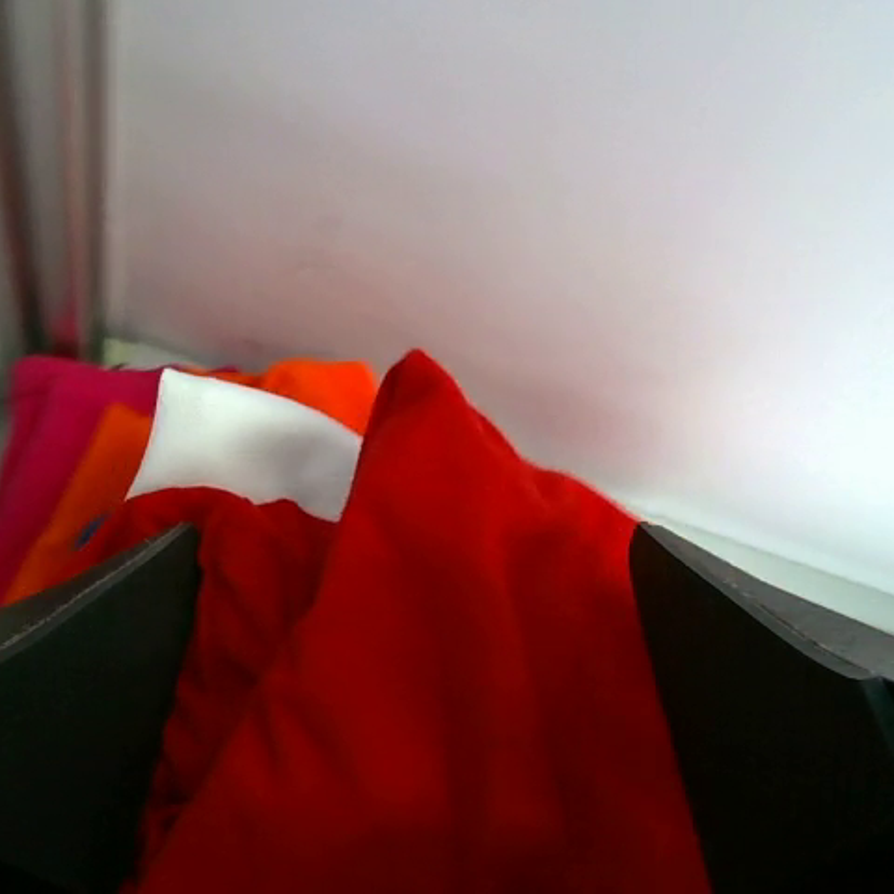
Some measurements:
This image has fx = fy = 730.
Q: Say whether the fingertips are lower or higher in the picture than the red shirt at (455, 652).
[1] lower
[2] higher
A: [2] higher
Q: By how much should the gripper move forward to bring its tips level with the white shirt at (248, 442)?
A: 1.8 cm.
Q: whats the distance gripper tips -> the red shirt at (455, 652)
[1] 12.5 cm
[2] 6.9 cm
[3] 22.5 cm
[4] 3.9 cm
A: [4] 3.9 cm
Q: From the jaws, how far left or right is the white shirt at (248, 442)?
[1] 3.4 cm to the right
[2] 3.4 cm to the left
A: [2] 3.4 cm to the left
